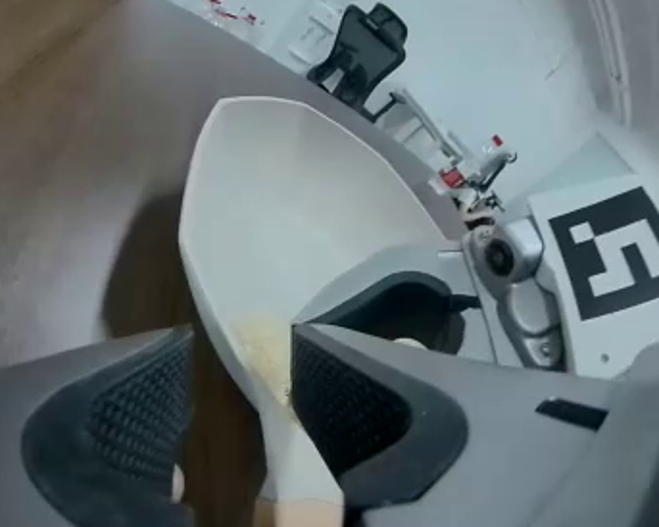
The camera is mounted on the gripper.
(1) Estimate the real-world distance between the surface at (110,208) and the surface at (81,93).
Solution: 137 mm
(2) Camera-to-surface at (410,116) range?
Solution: 3010 mm
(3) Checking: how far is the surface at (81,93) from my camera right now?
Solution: 174 mm
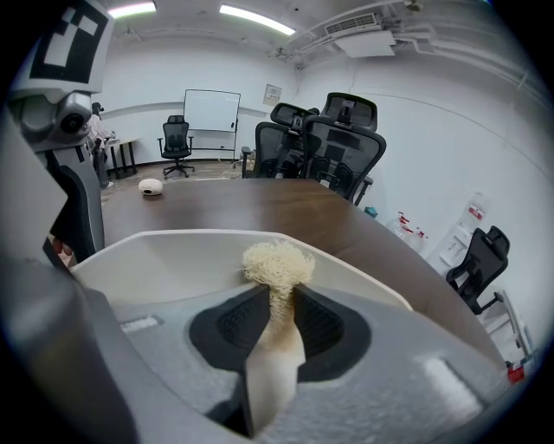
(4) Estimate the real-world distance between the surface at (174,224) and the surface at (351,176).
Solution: 948 mm
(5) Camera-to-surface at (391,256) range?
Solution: 264 mm
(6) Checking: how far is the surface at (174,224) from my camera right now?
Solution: 219 mm
